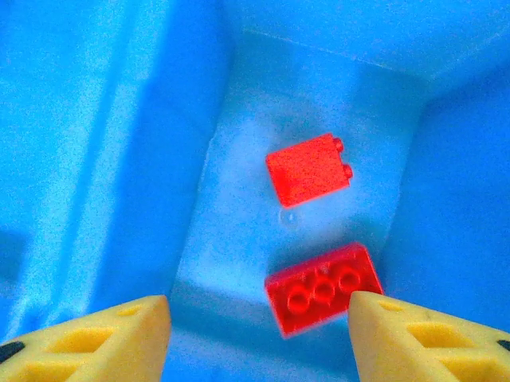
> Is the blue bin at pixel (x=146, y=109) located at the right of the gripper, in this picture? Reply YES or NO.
NO
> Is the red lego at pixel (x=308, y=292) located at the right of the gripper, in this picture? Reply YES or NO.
YES
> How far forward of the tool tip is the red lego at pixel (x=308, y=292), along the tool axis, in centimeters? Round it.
7 centimeters forward.
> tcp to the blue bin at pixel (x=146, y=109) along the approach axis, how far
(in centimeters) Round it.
Around 4 centimeters to go.
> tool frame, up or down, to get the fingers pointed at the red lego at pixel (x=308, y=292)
It's down in the gripper's frame.
